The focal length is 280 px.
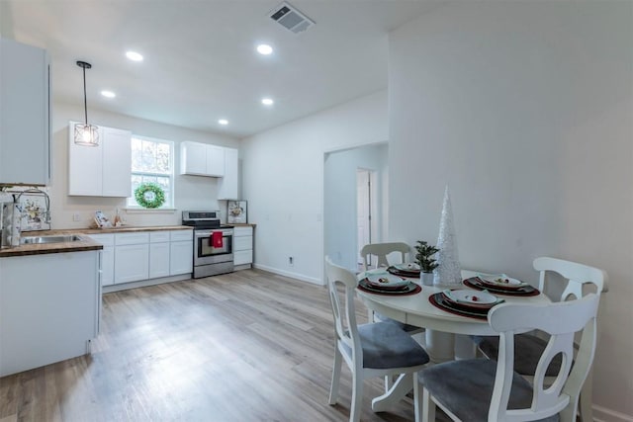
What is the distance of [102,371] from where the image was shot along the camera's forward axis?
2102mm

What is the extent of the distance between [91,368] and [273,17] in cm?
313

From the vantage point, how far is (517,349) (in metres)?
1.43

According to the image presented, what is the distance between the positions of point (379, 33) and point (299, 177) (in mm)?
2685

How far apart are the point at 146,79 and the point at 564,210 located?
4209mm

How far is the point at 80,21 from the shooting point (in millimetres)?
2320

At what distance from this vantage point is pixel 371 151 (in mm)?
5832

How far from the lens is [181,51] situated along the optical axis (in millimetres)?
2766

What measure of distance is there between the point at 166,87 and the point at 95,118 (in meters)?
1.78

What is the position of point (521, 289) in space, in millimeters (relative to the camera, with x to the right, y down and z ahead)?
(1125, 428, 1522)

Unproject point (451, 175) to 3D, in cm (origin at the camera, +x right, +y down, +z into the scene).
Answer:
(106, -28, 218)

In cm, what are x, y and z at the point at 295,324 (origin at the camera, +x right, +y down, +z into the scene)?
(-23, 120, 294)

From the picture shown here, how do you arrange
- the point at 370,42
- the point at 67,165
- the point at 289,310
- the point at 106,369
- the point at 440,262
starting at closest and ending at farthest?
the point at 440,262, the point at 106,369, the point at 370,42, the point at 289,310, the point at 67,165

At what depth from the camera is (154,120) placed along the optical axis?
4883 mm

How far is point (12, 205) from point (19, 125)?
650 mm

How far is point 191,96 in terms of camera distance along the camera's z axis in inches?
151

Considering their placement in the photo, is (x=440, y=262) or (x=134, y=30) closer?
(x=440, y=262)

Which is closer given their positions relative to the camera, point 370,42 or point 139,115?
point 370,42

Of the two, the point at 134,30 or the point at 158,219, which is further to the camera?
the point at 158,219

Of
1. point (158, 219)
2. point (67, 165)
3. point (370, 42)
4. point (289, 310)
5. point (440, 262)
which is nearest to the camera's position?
point (440, 262)

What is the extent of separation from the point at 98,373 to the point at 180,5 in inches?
113

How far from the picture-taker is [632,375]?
1.50 metres

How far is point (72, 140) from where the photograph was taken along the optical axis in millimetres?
3953
